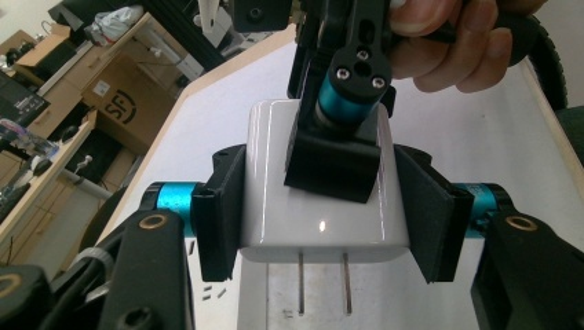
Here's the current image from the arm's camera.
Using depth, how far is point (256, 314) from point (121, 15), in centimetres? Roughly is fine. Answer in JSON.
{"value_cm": 260}
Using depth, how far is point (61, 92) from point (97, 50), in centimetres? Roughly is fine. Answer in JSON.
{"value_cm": 46}
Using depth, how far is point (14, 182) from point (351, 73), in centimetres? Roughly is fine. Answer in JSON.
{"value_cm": 186}
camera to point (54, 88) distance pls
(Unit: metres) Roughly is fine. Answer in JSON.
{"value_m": 1.94}
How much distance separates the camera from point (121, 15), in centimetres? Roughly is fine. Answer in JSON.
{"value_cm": 216}
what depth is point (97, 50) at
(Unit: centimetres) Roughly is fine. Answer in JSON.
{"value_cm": 222}
